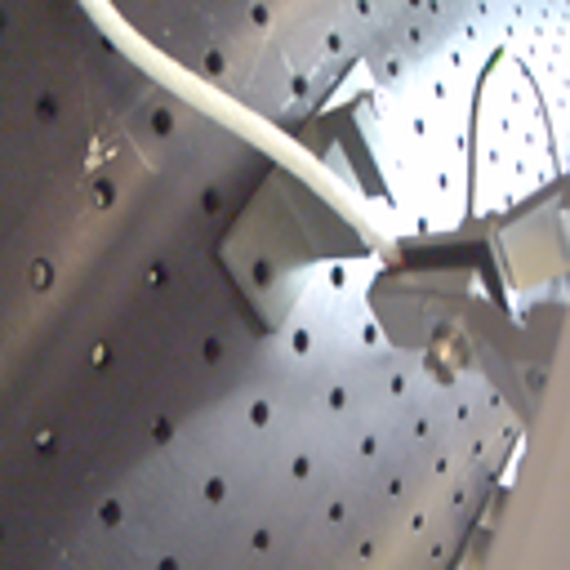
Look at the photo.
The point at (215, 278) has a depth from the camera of 145 mm.
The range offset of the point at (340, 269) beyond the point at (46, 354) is 64 mm.
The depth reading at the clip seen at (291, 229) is 158 mm.
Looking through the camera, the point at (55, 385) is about 116 mm away.
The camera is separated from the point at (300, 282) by 160 mm.
